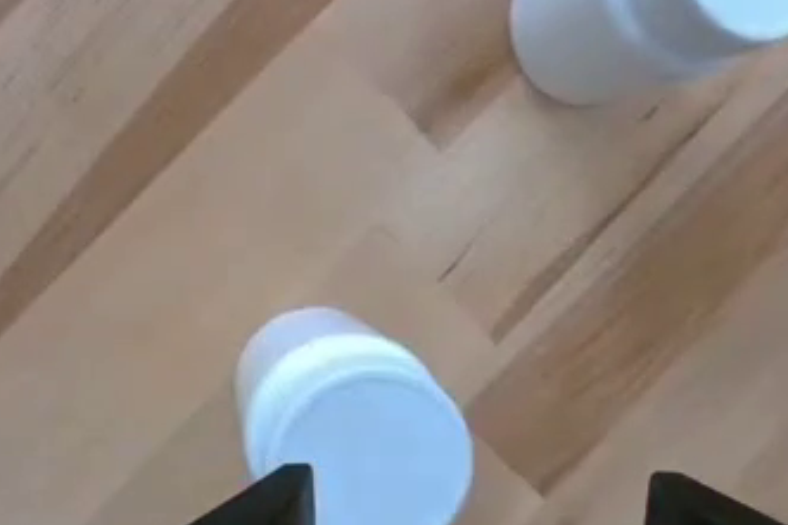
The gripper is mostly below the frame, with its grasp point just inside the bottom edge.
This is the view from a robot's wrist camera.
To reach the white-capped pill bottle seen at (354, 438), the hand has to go left.
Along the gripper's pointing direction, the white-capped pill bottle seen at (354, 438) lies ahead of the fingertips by 2.1cm.
